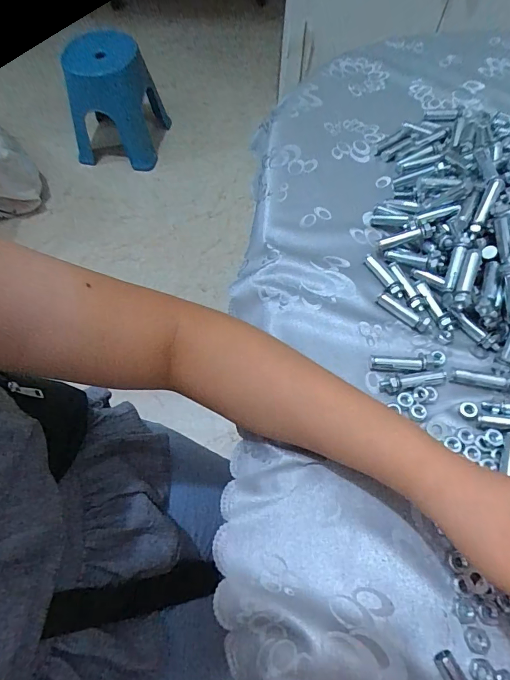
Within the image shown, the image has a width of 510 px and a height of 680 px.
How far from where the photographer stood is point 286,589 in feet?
0.88

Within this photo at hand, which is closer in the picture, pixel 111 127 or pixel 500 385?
pixel 500 385

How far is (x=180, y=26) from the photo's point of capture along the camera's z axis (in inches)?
65.74

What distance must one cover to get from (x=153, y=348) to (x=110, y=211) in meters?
1.28

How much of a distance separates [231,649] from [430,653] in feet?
0.42

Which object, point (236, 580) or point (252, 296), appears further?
point (252, 296)

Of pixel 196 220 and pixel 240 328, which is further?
pixel 196 220

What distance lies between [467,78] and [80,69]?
1281 millimetres

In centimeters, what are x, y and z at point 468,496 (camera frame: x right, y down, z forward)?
(11.9, 8.7, 22.3)

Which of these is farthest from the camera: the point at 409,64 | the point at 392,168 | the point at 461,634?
the point at 409,64

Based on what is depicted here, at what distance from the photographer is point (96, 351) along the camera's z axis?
0.938 feet

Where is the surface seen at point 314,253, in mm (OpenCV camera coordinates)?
(59, -86, 398)

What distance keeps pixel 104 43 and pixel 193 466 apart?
1491 millimetres

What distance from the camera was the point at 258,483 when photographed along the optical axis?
30.7cm

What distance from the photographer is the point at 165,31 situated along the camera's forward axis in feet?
5.79

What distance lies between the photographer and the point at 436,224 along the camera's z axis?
38.4cm

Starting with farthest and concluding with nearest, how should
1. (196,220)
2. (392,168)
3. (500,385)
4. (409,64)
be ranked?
(196,220) → (409,64) → (392,168) → (500,385)

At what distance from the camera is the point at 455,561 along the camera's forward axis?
0.28m

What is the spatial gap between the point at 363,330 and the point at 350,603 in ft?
0.68

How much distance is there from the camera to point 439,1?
1.18m

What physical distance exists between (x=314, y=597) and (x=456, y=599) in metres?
0.10

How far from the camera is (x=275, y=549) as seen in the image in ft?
0.92

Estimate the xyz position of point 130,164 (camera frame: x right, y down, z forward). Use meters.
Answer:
(-0.473, -0.665, 1.517)
